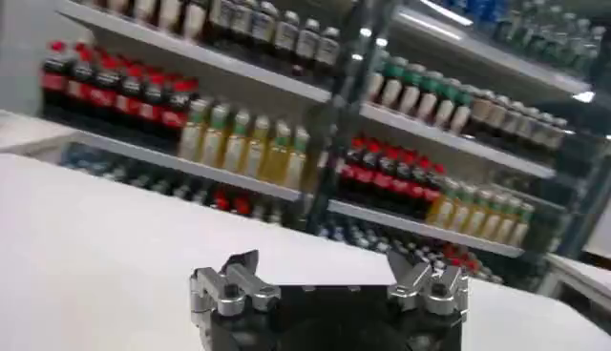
From the camera's viewpoint, the closer of the point at (592, 295) and the point at (77, 295) is the point at (77, 295).
From the camera's viewpoint, the closer of the point at (549, 327) and the point at (307, 182) is the point at (549, 327).
From the camera's viewpoint, the closer of the point at (179, 263) and the point at (594, 164) is the point at (179, 263).
